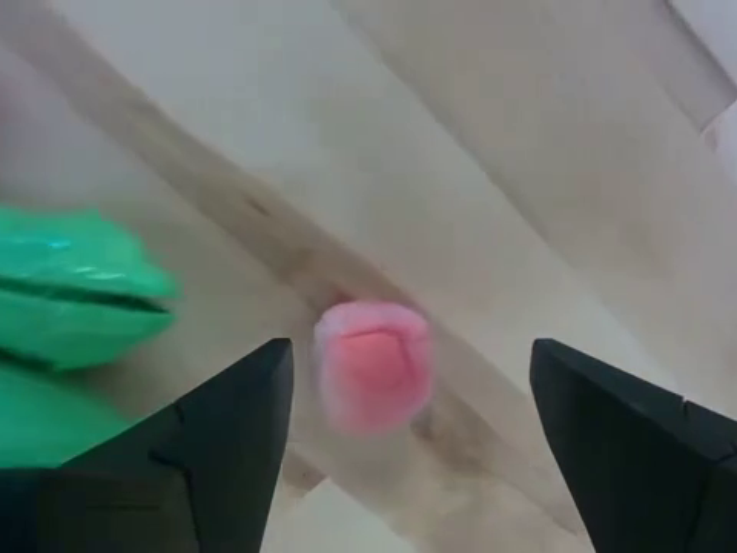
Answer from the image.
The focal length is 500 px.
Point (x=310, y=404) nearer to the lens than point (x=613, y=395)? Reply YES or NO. NO.
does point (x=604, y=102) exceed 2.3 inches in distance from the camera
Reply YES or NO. YES.
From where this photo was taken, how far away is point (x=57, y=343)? 4.4 inches.
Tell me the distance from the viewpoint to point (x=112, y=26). 4.4 inches.
